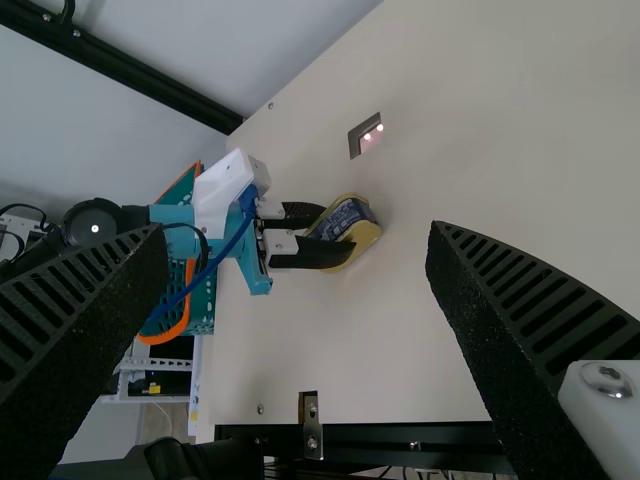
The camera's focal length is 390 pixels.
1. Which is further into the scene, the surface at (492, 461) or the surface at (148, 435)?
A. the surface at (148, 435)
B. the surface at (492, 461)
A
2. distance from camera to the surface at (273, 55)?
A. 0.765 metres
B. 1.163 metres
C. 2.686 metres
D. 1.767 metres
A
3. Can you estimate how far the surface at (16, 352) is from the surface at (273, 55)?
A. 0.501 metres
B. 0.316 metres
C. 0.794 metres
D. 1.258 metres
C
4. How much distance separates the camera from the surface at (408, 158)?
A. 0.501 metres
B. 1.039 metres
A
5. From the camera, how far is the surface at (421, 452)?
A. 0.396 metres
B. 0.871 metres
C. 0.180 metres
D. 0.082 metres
A
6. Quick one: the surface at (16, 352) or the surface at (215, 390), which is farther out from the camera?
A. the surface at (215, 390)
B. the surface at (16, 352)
A
